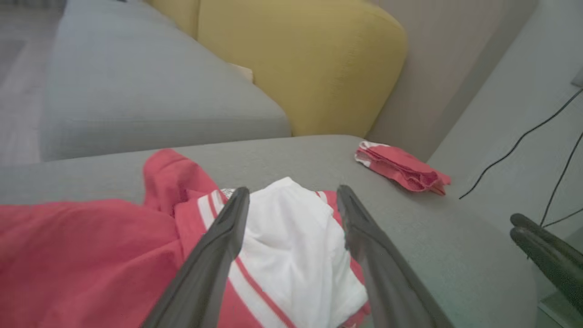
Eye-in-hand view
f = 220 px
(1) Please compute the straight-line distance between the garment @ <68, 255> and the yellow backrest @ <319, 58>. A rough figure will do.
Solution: 66 cm.
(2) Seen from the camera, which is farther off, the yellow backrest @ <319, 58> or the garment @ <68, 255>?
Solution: The yellow backrest.
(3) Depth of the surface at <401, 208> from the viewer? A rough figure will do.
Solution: 36 cm.
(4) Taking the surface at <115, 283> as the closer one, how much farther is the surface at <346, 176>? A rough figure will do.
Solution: 26 cm.
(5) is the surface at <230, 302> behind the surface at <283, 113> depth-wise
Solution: No.
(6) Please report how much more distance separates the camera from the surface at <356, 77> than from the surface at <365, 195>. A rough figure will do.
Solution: 27 cm.
